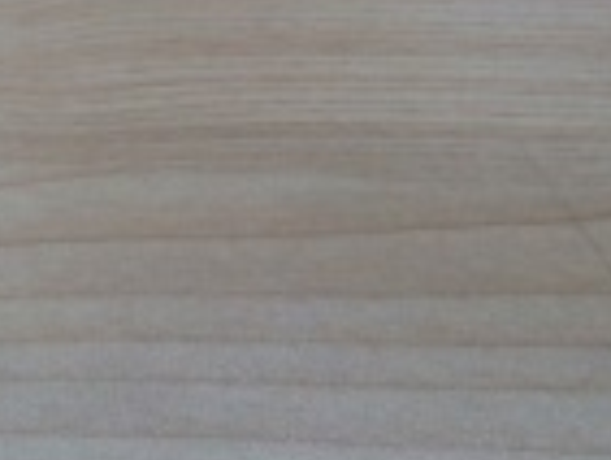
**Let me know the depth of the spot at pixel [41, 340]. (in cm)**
12.1

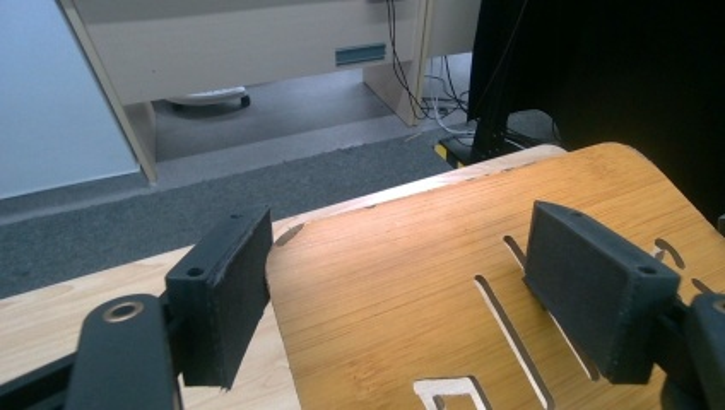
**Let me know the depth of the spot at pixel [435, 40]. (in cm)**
155.7

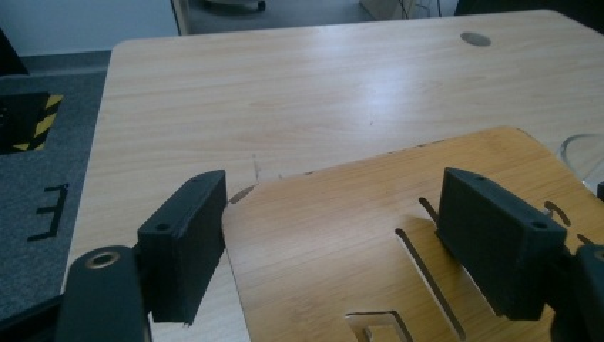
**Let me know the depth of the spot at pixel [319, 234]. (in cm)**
9.0

